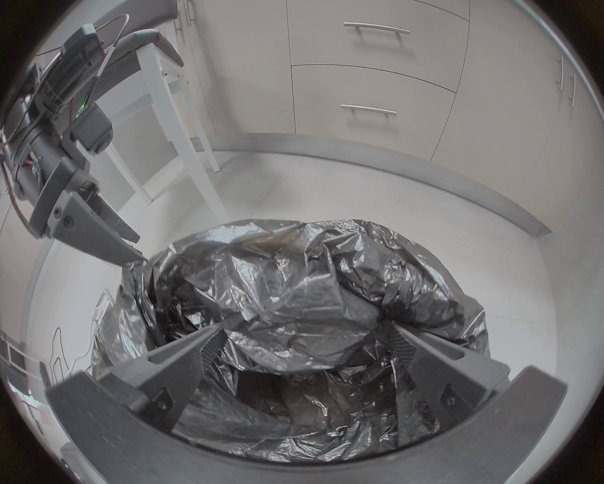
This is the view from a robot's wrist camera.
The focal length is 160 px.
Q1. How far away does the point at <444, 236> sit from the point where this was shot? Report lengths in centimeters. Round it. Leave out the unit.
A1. 37

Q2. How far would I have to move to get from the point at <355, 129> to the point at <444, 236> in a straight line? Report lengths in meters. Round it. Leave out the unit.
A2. 0.41

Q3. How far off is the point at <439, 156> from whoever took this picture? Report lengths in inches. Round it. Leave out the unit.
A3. 14

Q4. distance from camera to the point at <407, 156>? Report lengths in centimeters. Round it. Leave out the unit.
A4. 45

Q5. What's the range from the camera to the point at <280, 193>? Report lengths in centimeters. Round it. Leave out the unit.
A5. 49

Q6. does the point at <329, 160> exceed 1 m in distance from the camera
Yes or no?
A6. No.

